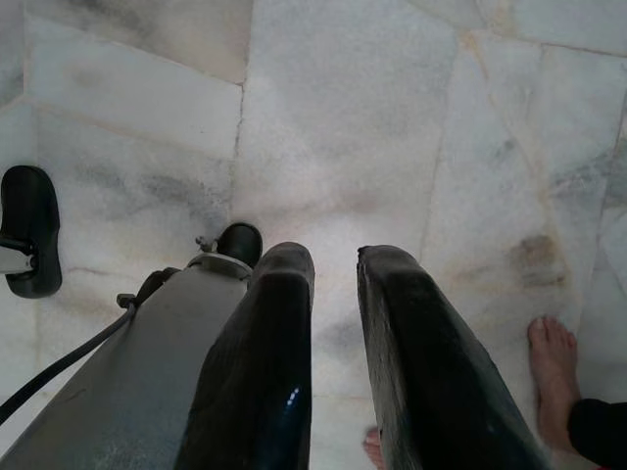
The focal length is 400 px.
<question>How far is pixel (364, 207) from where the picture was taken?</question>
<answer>0.637 metres</answer>
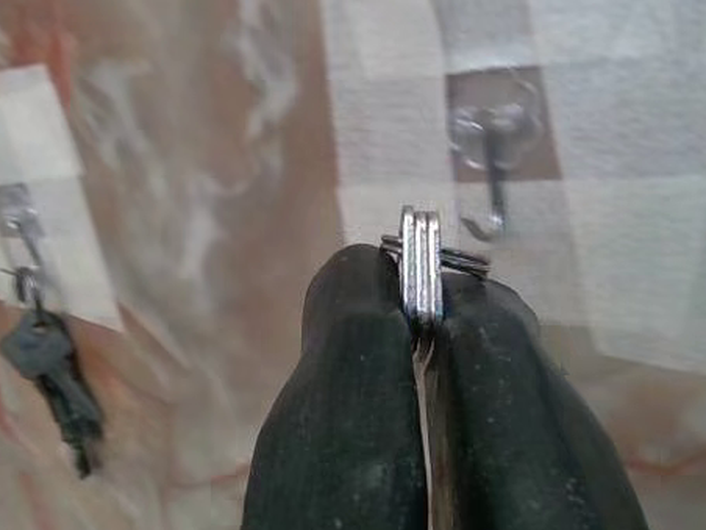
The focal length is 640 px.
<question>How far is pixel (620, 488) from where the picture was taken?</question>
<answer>0.062 metres</answer>
